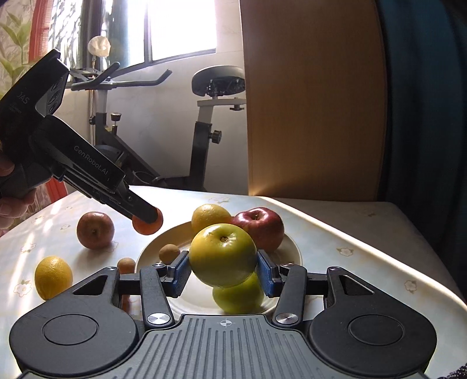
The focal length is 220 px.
Quick one: depth of the green fruit at (222, 250)? Report lengths in cm. Leave out the unit.

11.7

The green fruit at (222, 250) width? Report lengths in cm. Leave out the unit.

3.9

Which lies at the greater depth: the lemon at (208, 215) or the shiny red apple at (261, 223)?

lemon

Camera distance of the cream plate at (197, 300)? Report lengths in cm. Leave out the unit.

21.4

